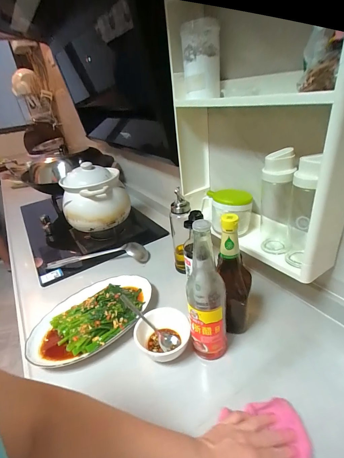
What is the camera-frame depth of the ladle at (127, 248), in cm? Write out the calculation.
Opposite edges: (48, 263), (150, 257)
True size across the view ≈ 32.9 cm
Apparent size = sqrt((150 - 48)^2 + (263 - 257)^2) = 102 px
Focal length ≈ 250 px
Depth = focal length * true size / apparent size = 250 * 32.9 / 102 = 80.6 cm
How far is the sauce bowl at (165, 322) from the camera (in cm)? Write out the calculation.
Opposite edges: (133, 335), (190, 335)
True size across the view ≈ 11.8 cm
Apparent size = 190 - 133 = 57 px
Depth = focal length * true size / apparent size = 250 * 11.8 / 57 = 51.8 cm
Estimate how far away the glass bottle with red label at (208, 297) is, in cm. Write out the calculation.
Opposite edges: (198, 220), (212, 359)
True size across the view ≈ 25.0 cm
Apparent size = sqrt((212 - 198)^2 + (359 - 220)^2) = 140 px
Depth = focal length * true size / apparent size = 250 * 25.0 / 140 = 44.6 cm
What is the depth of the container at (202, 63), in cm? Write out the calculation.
Opposite edges: (199, 18), (200, 99)
True size across the view ≈ 16.6 cm
Apparent size = sqrt((200 - 199)^2 + (99 - 18)^2) = 81 px
Depth = focal length * true size / apparent size = 250 * 16.6 / 81 = 51.2 cm
